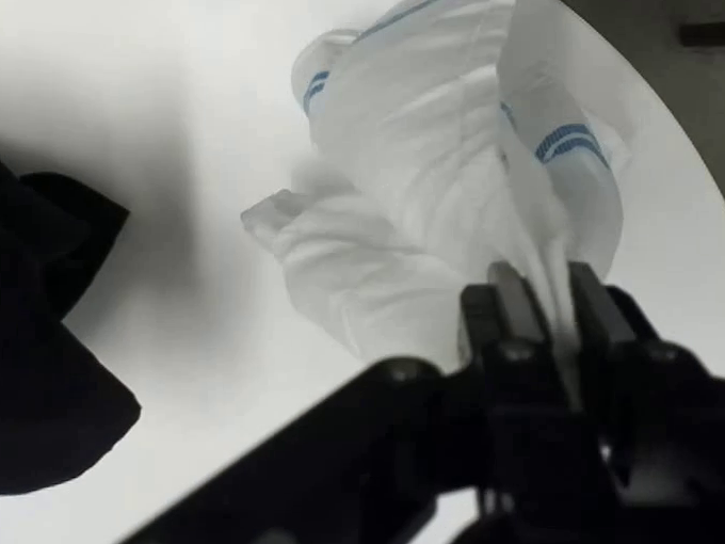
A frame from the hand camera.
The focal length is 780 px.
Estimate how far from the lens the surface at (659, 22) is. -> 1.201 meters.
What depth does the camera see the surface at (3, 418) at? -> 0.389 meters.
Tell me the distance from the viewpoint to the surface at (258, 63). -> 0.573 meters.
